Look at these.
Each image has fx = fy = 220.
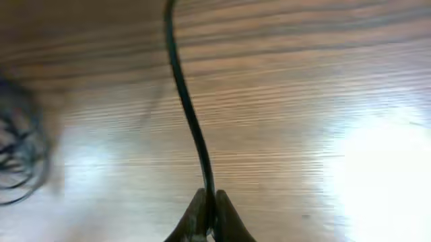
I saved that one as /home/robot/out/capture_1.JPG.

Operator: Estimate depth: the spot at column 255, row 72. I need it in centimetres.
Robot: 13.8 cm.
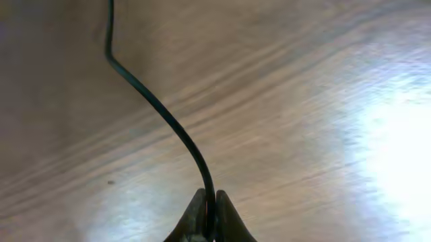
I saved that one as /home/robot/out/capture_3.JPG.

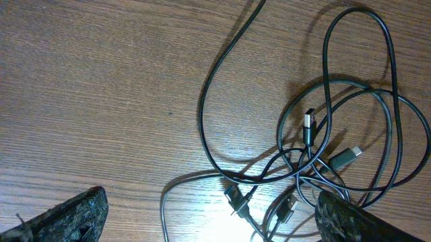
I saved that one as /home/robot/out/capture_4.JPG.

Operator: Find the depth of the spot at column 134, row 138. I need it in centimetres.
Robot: 19.1 cm.
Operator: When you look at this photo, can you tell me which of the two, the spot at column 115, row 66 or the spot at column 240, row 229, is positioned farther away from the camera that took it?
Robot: The spot at column 240, row 229.
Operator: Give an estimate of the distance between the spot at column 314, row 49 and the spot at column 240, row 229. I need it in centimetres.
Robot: 19.6 cm.
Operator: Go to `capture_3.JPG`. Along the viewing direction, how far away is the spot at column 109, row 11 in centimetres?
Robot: 14.2 cm.
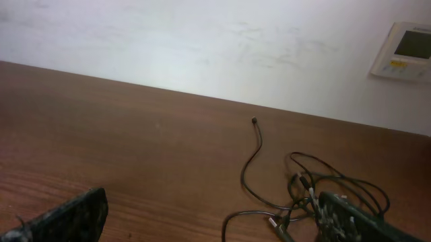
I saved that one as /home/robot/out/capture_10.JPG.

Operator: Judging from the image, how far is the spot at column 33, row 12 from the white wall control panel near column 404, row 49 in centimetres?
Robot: 94.4 cm.
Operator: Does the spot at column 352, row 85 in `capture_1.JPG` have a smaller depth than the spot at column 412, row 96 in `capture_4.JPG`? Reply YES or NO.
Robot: YES.
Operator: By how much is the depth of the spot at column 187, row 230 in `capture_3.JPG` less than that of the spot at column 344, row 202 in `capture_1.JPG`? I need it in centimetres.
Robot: 10.3 cm.
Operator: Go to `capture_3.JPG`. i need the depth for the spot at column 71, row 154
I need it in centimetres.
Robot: 18.9 cm.
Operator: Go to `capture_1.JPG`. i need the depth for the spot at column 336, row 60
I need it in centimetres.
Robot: 12.6 cm.
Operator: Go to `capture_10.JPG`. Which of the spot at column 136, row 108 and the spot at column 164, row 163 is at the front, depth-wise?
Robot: The spot at column 164, row 163.
